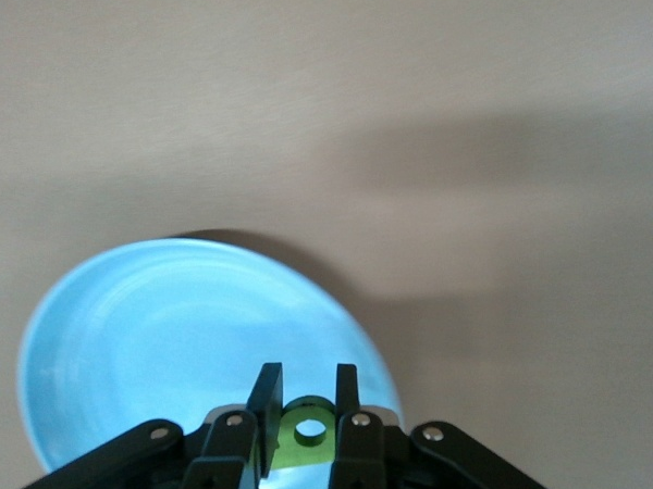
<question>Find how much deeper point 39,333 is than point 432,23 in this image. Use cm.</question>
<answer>~3.7 centimetres</answer>
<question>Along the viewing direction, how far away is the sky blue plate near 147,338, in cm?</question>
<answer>~23.0 centimetres</answer>
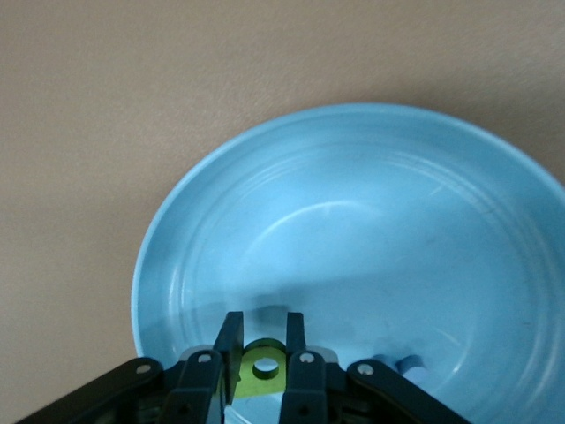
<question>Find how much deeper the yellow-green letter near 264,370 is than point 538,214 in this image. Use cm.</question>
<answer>~2.8 centimetres</answer>
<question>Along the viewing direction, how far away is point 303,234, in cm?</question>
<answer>~15.9 centimetres</answer>
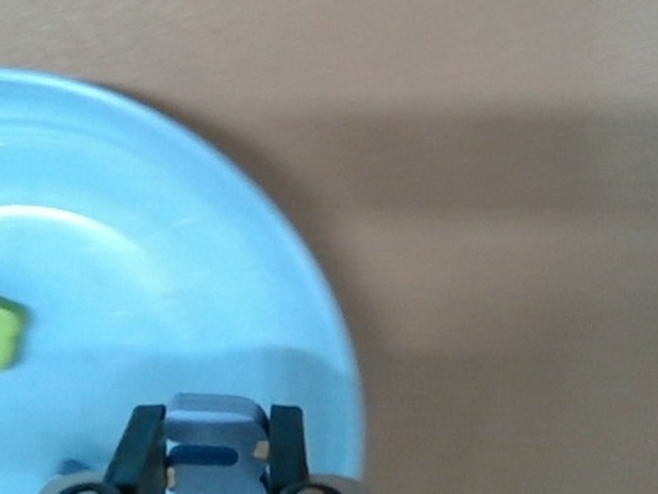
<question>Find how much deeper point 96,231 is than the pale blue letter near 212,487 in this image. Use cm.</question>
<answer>~4.2 centimetres</answer>
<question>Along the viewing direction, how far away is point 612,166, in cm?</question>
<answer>~20.3 centimetres</answer>
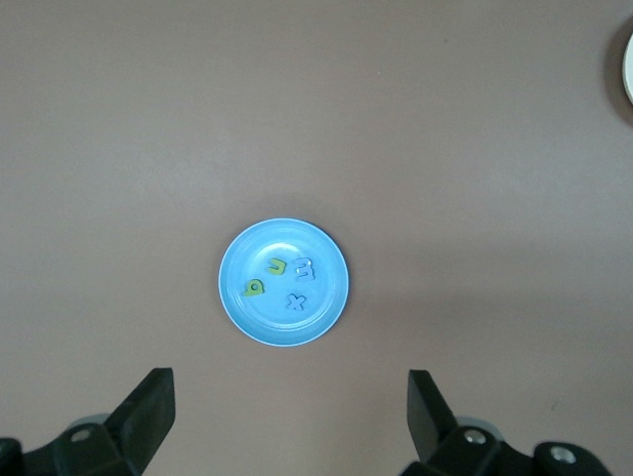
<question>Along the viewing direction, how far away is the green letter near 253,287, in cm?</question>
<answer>~62.5 centimetres</answer>
